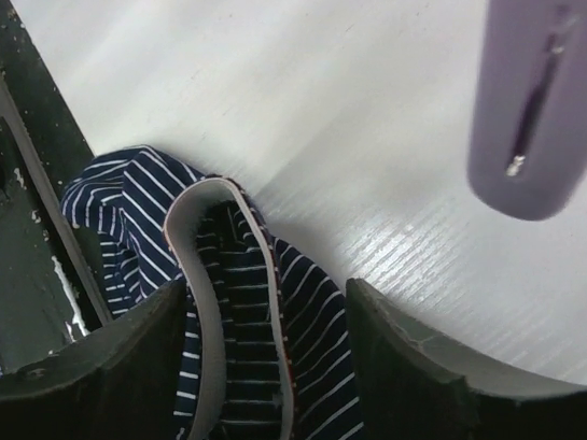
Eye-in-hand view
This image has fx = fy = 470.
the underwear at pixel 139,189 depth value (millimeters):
202
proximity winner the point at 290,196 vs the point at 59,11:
point at 290,196
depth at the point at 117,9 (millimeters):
261
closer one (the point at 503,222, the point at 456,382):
point at 456,382
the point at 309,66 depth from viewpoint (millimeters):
197
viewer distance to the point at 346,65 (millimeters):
190
